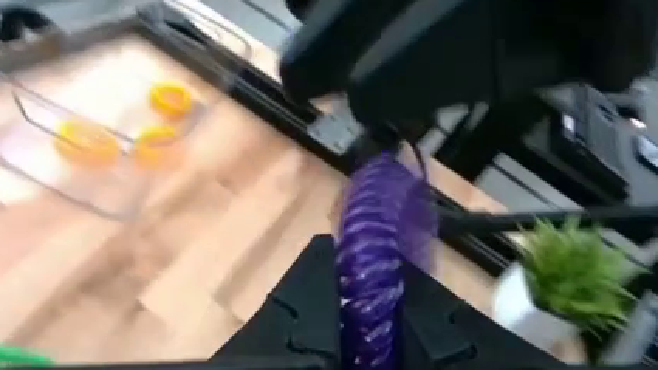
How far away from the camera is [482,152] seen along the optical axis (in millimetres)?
947

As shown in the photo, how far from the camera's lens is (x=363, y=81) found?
0.091 meters

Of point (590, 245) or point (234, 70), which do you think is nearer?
point (590, 245)

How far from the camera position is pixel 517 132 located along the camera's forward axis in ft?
2.943

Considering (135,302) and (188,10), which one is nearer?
(135,302)

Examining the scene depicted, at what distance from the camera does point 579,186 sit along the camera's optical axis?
2.855 feet

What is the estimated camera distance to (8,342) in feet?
1.113

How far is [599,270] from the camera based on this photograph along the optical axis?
1.698ft

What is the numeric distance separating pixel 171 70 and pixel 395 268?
62.7 cm

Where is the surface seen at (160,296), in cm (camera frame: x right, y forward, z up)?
(-14.3, 42.0, -9.4)

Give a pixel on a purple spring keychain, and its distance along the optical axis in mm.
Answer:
(372, 262), 86 mm

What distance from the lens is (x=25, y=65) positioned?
52.8 cm

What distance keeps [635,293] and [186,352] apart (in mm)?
509

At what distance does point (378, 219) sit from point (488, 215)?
23.18 inches

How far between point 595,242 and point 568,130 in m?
0.400

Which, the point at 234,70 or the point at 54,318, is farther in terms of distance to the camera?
the point at 234,70

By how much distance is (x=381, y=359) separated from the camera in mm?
77

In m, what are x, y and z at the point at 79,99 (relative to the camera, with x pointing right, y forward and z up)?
(-0.274, 0.536, 0.093)
